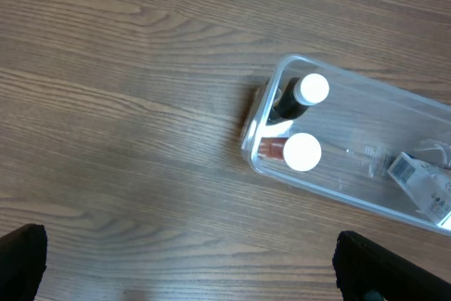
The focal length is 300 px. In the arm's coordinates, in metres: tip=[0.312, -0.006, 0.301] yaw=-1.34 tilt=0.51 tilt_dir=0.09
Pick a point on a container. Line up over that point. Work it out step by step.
Container: pixel (372, 123)
Where the gripper would land: (170, 171)
Gap right in the picture ≈ 0.283 m
Gap up in the picture ≈ 0.068 m
Picture right, in the arm's axes = (cos(yaw), sin(yaw)) = (cos(-1.34), sin(-1.34)) = (0.229, -0.973)
Picture up, in the arm's axes = (-sin(yaw), cos(yaw)) = (0.973, 0.229)
Move = gap right · picture right + gap up · picture up = 0.283 · (0.229, -0.973) + 0.068 · (0.973, 0.229) = (0.131, -0.260) m
New position = tip + move = (0.312, -0.006) + (0.131, -0.260) = (0.443, -0.266) m
Length of the move = √(0.131² + (-0.260)²) = 0.291 m
Lined up to begin with (within 0.02 m)? 0.291 ≥ 0.02, so no
